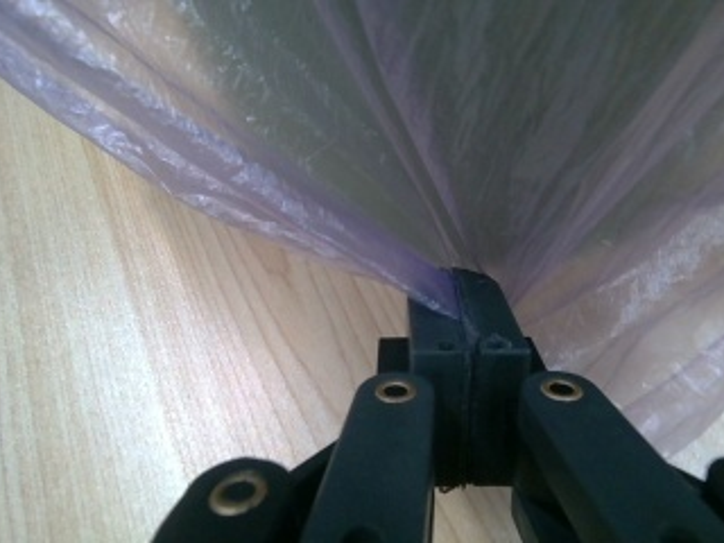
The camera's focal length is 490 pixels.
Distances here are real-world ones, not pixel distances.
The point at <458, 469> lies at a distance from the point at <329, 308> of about 61 millimeters.
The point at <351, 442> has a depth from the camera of 60 millimeters.
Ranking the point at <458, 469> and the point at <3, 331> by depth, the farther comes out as the point at <3, 331>.
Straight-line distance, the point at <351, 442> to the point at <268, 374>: 66 millimeters.
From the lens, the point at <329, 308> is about 131 millimeters away.
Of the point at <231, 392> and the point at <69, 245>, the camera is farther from the point at <69, 245>.
